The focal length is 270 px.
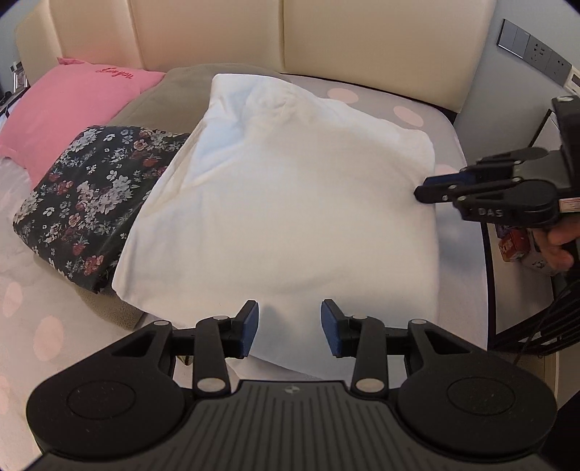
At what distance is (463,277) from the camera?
11.41 inches

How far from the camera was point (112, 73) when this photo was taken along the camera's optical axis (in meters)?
0.441

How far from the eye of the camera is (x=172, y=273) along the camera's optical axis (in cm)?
18.1

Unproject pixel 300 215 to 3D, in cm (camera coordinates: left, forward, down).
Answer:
(-0.7, 19.9, -2.0)

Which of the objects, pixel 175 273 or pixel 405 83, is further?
pixel 405 83

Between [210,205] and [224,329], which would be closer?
[224,329]

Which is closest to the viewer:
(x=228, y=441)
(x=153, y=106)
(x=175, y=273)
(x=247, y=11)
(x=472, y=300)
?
(x=228, y=441)

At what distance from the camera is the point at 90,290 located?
0.211 m

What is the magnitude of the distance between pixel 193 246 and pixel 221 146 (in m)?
0.099

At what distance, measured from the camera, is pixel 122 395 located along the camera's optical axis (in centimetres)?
4.9

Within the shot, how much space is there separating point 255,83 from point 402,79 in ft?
1.559

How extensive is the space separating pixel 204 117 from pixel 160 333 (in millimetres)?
221

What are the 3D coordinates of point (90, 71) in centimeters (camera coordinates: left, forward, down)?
(51.8, 44.9, -44.5)

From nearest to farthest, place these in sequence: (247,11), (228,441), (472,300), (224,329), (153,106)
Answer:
(228,441) → (224,329) → (472,300) → (153,106) → (247,11)

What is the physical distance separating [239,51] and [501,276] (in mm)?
1059

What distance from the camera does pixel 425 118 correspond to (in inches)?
18.70

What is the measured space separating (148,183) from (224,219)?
15.7 centimetres

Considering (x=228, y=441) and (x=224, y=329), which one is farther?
(x=224, y=329)

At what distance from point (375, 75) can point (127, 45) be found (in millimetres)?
775

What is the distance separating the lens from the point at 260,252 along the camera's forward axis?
0.185 metres

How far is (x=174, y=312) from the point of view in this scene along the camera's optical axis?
0.175m

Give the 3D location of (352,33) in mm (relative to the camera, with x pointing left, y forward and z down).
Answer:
(-145, 483, -491)

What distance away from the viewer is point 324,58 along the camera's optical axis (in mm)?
559
